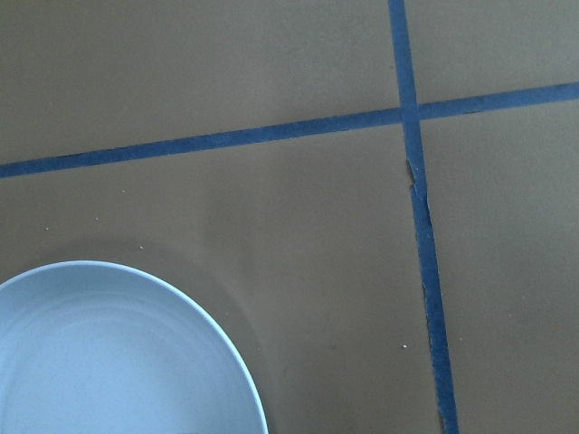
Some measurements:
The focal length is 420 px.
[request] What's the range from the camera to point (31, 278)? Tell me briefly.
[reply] The depth is 26.0 centimeters.
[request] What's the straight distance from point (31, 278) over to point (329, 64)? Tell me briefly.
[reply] Somewhere around 23.2 centimeters.
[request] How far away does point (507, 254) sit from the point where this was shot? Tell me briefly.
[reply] It's 24.7 centimeters away.
